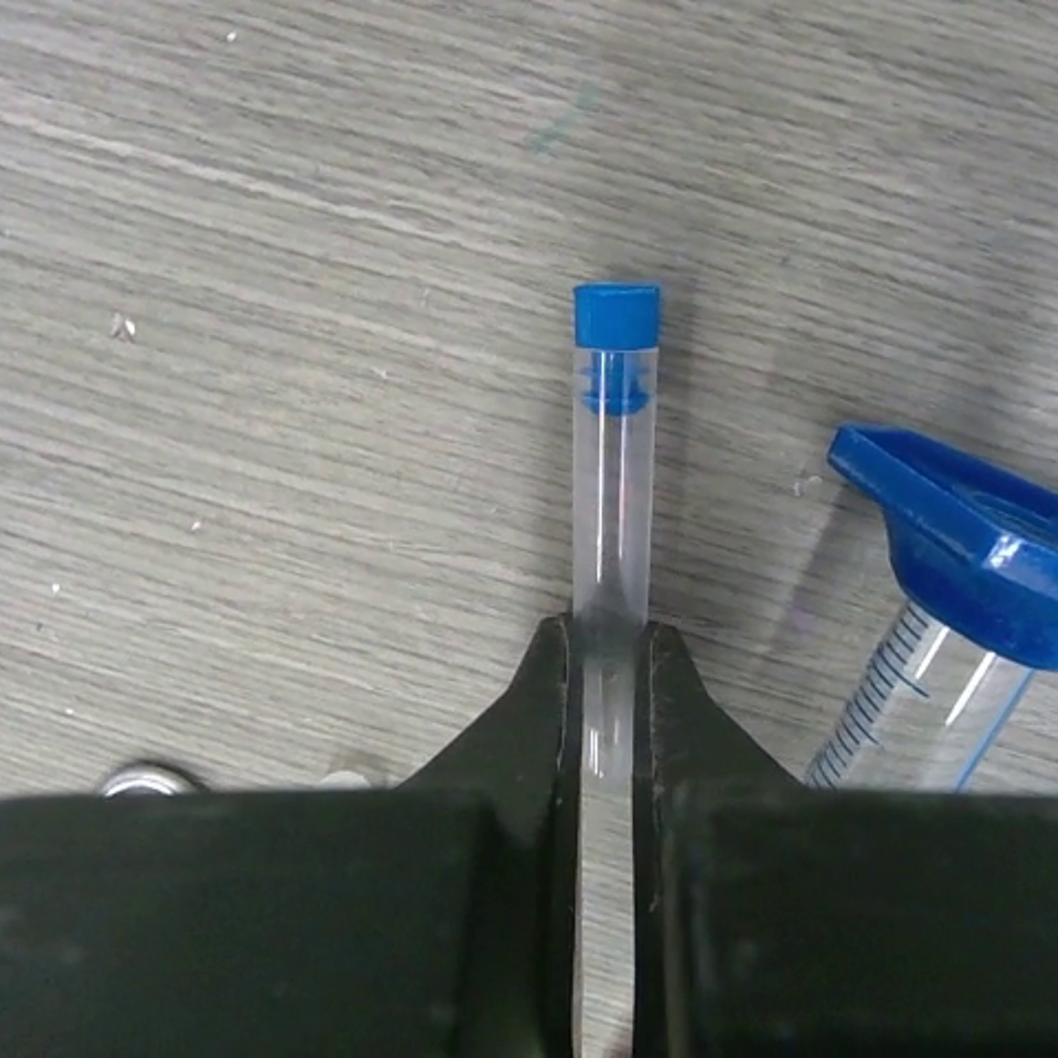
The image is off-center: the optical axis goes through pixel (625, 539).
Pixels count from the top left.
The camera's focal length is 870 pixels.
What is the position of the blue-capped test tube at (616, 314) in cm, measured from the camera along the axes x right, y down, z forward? (-0.1, -3.3, 12.7)
